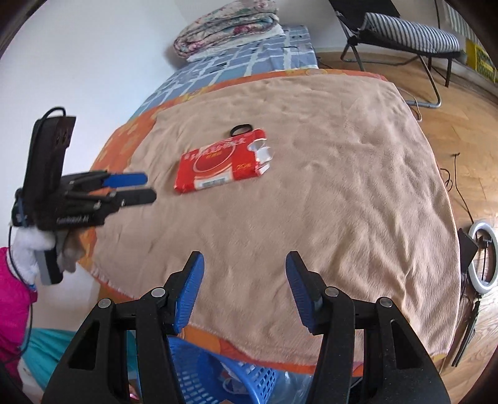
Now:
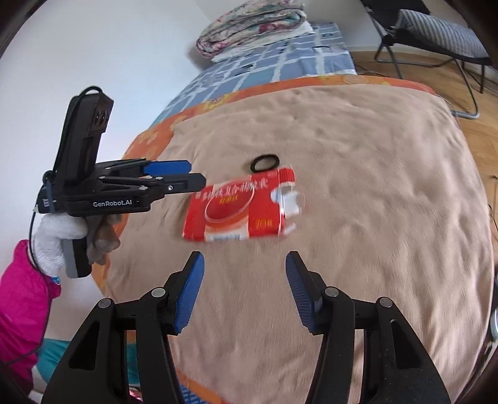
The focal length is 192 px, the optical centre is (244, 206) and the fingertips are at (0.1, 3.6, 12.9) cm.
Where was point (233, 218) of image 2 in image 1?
[218, 167]
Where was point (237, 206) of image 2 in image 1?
[221, 158]
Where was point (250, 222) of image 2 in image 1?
[233, 167]
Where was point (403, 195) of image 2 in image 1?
[351, 143]
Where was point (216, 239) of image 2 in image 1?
[205, 184]
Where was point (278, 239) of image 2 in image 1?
[255, 178]
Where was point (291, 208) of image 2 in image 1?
[264, 157]
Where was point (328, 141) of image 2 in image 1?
[291, 113]
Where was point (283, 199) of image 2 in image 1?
[257, 152]
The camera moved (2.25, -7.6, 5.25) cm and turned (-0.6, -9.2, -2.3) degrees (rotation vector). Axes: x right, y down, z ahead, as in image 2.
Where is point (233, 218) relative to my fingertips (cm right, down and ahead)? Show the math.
In image 1: (218, 167)
Lens distortion: small
Without the rotation = (218, 167) rotated by (0.6, 9.2, 2.3) degrees = (251, 165)
Disparity in y = 165 - 218 = -53 px
Pixels from centre = 165 - 206 = -41 px
Depth = (focal length * move down - pixels from centre * move ahead) / disparity = (192 * (-7.6) - (-41) * 5.25) / (-53) = (-1459.2 - (-215.25)) / (-53) = -1243.95 / (-53) = 23.5 cm
Right of the camera = (x - centre x) * depth / focal length = (233 - 244) * 23.5 / 192 = -1.3 cm
Down from the camera = (y - centre y) * depth / focal length = (218 - 206) * 23.5 / 192 = 1.5 cm
Offset = (right, down, depth) - fingertips = (-1.3, 1.5, 23.5) - (0.1, 3.6, 12.9) = (-1.4, -2.1, 10.6) cm
Between the fingers? no
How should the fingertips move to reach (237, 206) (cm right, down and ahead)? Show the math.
In image 1: (221, 158)
Lens distortion: small
Without the rotation = (221, 158) rotated by (0.6, 9.2, 2.3) degrees = (254, 156)
Disparity in y = 156 - 206 = -50 px
Pixels from centre = 156 - 206 = -50 px
Depth = (focal length * move down - pixels from centre * move ahead) / disparity = (192 * (-7.6) - (-50) * 5.25) / (-50) = (-1459.2 - (-262.5)) / (-50) = -1196.7 / (-50) = 23.9 cm
Right of the camera = (x - centre x) * depth / focal length = (237 - 244) * 23.9 / 192 = -0.9 cm
Down from the camera = (y - centre y) * depth / focal length = (206 - 206) * 23.9 / 192 = 0.0 cm
Offset = (right, down, depth) - fingertips = (-0.9, 0.0, 23.9) - (0.1, 3.6, 12.9) = (-1.0, -3.6, 11.0) cm
Between the fingers? no
